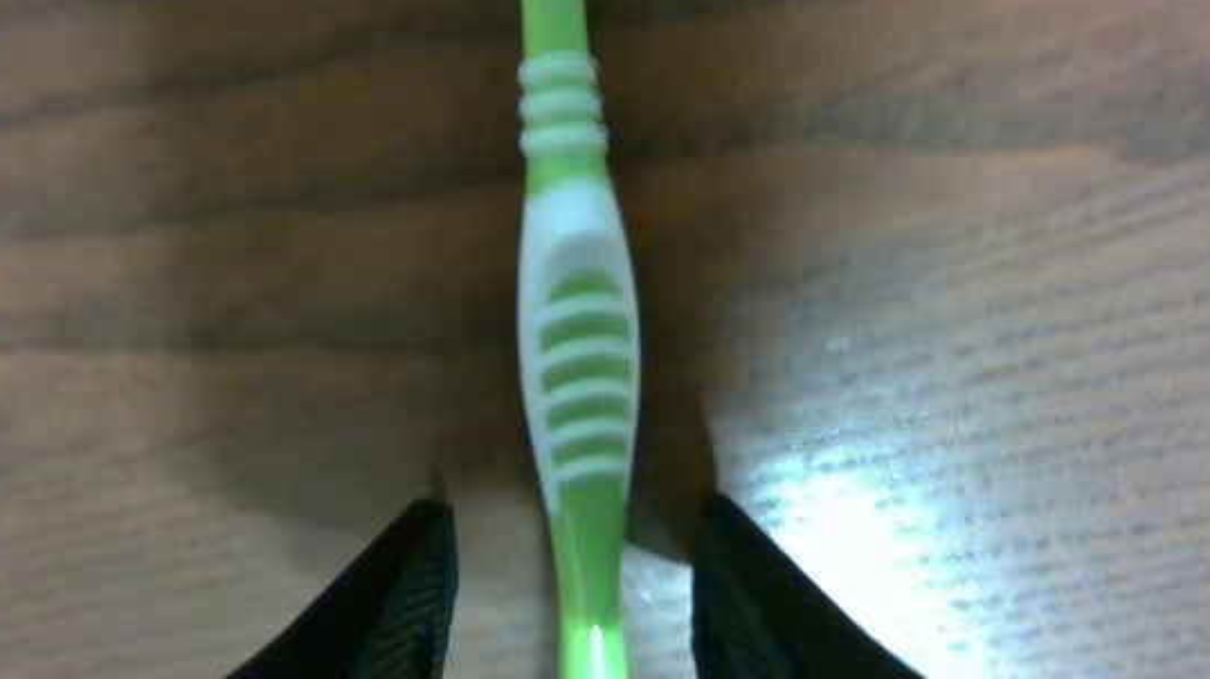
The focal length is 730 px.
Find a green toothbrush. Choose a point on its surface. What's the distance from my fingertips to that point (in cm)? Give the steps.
Where the fingertips would meet: at (548, 535), depth: about 9.5 cm
Green toothbrush: at (579, 331), depth: about 7.9 cm
Forward = object depth - fingertip depth = 7.9 - 9.5 = -1.6 cm
Right of the fingertips: about 0.3 cm
Down from the fingertips: about -2.8 cm
Total distance = sqrt(forward^2 + right^2 + down^2) = sqrt((-1.6)^2 + 0.3^2 + (-2.8)^2) = 3.2 cm
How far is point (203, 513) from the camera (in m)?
0.101
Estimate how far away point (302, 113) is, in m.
0.086
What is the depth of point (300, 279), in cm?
9.1
